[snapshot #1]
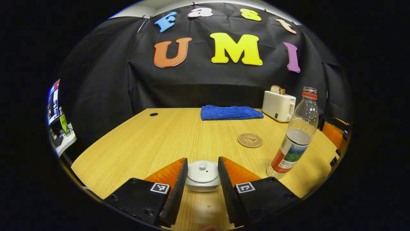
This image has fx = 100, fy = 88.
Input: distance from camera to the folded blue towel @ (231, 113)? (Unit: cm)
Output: It's 48.4 cm away.
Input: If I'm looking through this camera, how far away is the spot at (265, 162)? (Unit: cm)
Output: Looks like 19.5 cm.
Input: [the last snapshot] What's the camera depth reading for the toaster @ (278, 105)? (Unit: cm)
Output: Looks like 40.2 cm.
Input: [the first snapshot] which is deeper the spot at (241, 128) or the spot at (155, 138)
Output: The spot at (241, 128), by depth.
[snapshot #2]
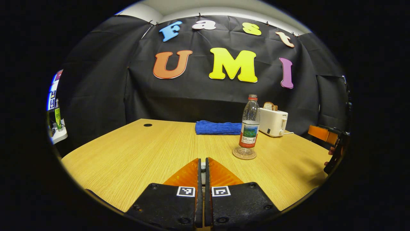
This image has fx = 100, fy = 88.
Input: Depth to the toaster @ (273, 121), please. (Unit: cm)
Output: I'd say 42.9 cm.
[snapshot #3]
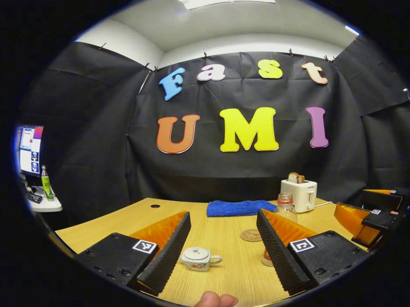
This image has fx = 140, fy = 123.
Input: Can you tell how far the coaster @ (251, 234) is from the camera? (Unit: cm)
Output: The depth is 33.8 cm.
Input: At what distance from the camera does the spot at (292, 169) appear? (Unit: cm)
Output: The camera is 60.5 cm from the spot at (292, 169).
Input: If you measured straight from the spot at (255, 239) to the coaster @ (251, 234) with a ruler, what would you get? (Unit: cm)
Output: Best guess: 3.4 cm.
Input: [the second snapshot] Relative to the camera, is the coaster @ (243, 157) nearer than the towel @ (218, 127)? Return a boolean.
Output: true
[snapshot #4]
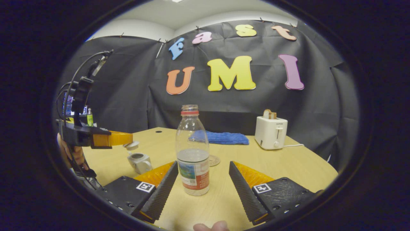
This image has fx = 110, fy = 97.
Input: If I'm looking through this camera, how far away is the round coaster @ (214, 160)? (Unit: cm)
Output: About 36.5 cm from the camera.
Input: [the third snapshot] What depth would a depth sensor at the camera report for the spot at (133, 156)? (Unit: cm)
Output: The camera is 84.5 cm from the spot at (133, 156).
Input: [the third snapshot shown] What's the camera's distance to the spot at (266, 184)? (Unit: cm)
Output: Around 64.0 cm.
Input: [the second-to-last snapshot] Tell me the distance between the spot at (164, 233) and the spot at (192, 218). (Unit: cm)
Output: 46.8 cm or so.
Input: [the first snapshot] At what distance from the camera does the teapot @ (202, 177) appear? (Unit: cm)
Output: Roughly 10.9 cm from the viewpoint.
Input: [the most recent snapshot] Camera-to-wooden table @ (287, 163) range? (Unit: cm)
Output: 26.6 cm from the camera.
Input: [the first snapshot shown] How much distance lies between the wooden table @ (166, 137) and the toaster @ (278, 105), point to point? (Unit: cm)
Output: ~51.9 cm
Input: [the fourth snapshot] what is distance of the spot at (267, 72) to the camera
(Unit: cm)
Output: 54.5 cm or so.
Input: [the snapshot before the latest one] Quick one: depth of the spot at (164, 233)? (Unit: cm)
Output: Around 9.2 cm.
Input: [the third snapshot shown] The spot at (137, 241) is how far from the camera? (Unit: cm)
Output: 6.5 cm.
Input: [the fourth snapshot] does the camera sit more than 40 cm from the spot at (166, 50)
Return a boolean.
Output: true
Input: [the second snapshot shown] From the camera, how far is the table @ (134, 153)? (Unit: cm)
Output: I'd estimate 22.6 cm.
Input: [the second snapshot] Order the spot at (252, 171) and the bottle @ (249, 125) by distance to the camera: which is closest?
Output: The spot at (252, 171), it seems.
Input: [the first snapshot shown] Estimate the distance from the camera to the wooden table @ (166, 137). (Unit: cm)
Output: 31.1 cm from the camera.
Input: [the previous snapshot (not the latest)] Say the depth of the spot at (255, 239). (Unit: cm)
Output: Depth: 30.4 cm.
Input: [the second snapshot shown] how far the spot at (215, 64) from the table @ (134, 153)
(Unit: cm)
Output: Approximately 68.4 cm.
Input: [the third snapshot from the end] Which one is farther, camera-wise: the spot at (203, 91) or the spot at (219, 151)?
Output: the spot at (203, 91)
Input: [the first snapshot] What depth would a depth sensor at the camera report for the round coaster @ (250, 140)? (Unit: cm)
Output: Somewhere near 29.1 cm.
